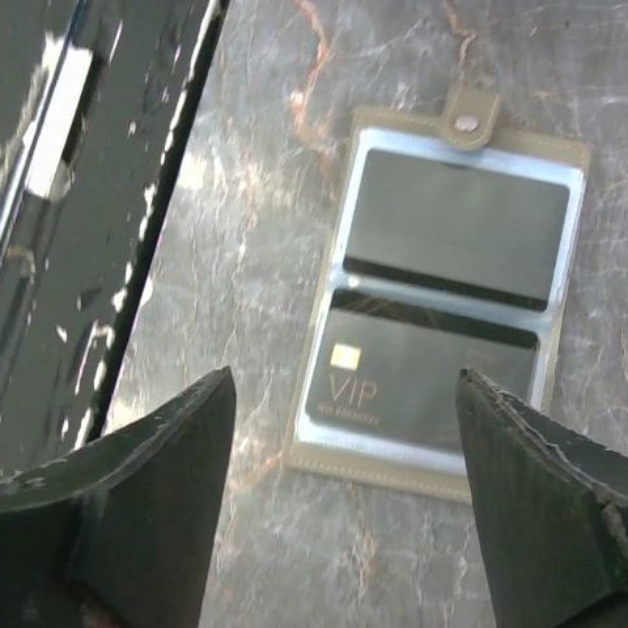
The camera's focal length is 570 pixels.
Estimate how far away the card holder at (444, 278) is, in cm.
23.9
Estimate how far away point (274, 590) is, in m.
0.232
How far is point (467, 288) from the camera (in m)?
0.231
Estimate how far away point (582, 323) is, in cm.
24.0
